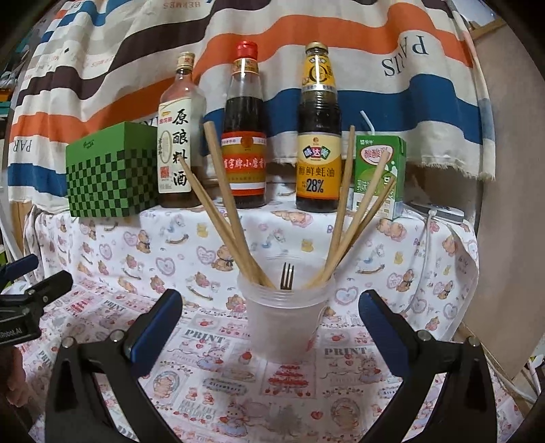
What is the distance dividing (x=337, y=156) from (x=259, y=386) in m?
0.272

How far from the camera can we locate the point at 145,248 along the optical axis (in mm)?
273

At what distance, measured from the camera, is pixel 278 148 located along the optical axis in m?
0.291

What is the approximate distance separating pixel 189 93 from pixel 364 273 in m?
0.349

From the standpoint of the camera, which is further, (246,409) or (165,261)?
(165,261)

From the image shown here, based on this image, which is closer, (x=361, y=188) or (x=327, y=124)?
(x=327, y=124)

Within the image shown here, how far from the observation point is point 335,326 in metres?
0.253

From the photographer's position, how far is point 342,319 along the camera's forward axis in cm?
26.8

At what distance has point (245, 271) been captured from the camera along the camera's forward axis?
0.621 ft

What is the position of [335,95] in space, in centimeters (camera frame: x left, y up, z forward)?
(-8.2, 17.1, 21.7)

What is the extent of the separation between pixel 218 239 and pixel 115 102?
340 mm

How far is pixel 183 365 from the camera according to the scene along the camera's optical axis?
6.99 inches

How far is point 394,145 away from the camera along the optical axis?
0.687 feet

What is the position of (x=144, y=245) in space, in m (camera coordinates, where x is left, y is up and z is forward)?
(0.190, -0.024, 0.272)

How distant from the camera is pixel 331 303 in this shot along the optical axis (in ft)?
0.896

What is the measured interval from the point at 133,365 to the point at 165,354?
0.183m

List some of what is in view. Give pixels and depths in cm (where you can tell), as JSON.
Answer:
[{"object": "little fork", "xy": [287, 276], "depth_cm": 18.3}, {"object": "bottles", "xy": [247, 130], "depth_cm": 24.7}, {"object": "chopsticks", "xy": [226, 196], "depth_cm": 15.4}, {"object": "milk carton", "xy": [380, 177]}, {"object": "cup", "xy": [285, 325], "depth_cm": 17.5}]
